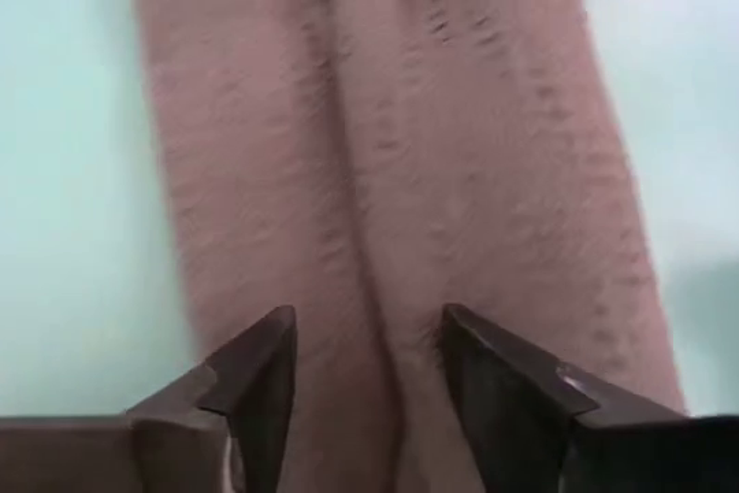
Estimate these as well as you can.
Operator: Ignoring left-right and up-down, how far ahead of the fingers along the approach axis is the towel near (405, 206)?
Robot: 1.8 centimeters
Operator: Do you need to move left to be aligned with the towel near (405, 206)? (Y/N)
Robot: N
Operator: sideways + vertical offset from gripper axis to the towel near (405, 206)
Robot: 1.1 centimeters right and 2.6 centimeters up
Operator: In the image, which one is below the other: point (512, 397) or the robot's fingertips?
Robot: point (512, 397)
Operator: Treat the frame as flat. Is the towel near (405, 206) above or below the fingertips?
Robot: above
